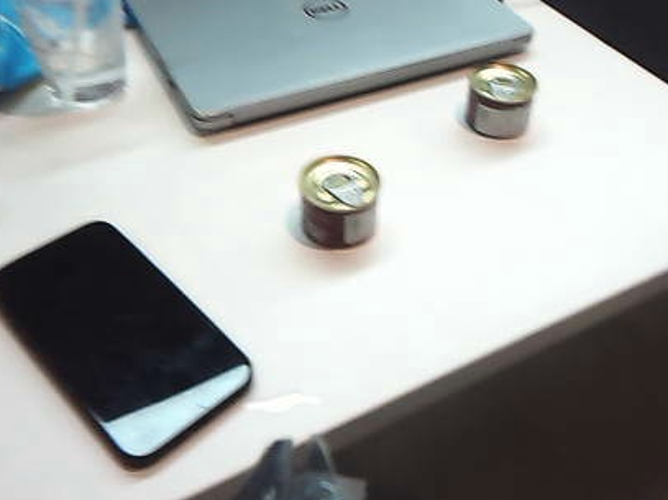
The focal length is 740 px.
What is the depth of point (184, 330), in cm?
42.4
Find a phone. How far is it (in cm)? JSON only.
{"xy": [118, 336], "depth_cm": 41.9}
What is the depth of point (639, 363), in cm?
133.5
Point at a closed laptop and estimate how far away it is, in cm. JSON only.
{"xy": [324, 30], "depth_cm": 66.5}
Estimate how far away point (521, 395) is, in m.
1.274
